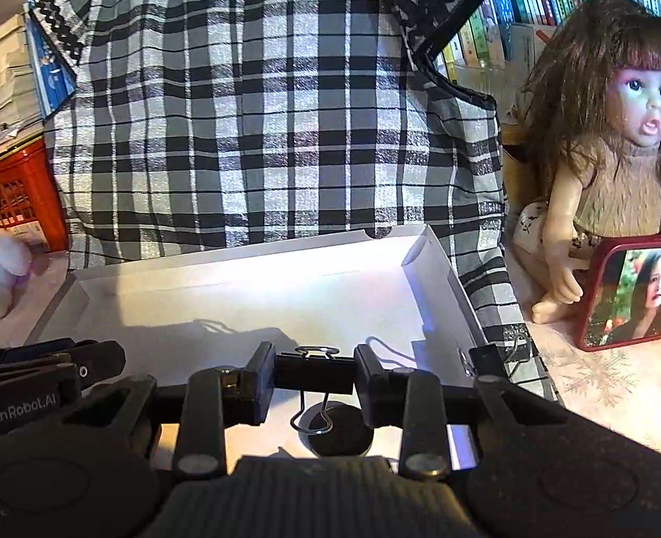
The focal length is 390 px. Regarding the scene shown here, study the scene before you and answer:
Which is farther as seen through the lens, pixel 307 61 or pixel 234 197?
pixel 234 197

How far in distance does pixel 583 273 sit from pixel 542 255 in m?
0.045

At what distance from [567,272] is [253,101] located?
253 mm

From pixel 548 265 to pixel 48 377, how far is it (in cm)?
28.9

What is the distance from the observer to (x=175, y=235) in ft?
0.986

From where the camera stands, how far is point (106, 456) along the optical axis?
0.052 m

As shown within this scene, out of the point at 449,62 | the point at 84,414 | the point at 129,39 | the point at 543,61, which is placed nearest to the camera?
the point at 84,414

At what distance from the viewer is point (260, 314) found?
0.271m

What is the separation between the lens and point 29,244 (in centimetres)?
37.7

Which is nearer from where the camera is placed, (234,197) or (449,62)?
(234,197)

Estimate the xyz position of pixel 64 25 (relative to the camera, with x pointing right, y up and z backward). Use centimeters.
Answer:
(-24.1, 22.2, -24.4)

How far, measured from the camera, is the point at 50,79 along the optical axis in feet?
0.928

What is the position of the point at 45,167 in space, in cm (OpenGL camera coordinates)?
(-30.8, 10.9, -33.3)

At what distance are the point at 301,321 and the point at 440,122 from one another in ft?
0.589

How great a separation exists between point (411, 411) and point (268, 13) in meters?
0.288

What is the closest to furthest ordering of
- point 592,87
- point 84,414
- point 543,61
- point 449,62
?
point 84,414, point 592,87, point 543,61, point 449,62

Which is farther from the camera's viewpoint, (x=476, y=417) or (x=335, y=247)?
(x=335, y=247)

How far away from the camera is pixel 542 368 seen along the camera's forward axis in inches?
8.17

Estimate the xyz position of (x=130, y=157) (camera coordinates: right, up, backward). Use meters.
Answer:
(-0.166, 0.092, -0.288)

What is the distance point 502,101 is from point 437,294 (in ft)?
0.664

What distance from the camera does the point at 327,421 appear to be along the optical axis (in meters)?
0.195

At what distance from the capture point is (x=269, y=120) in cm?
27.9

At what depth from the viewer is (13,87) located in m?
0.260
